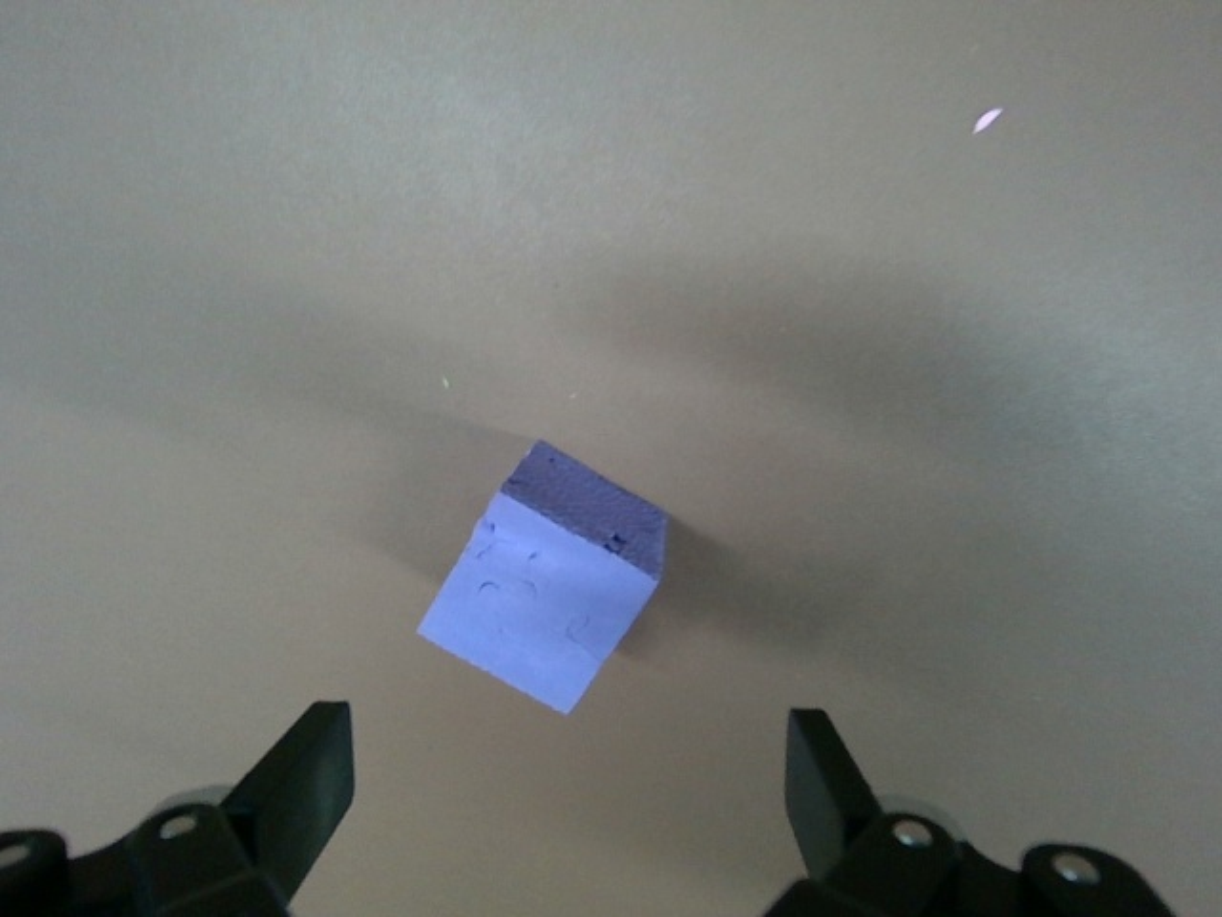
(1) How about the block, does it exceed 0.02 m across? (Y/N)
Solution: Y
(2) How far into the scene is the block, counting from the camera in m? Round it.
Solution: 0.24
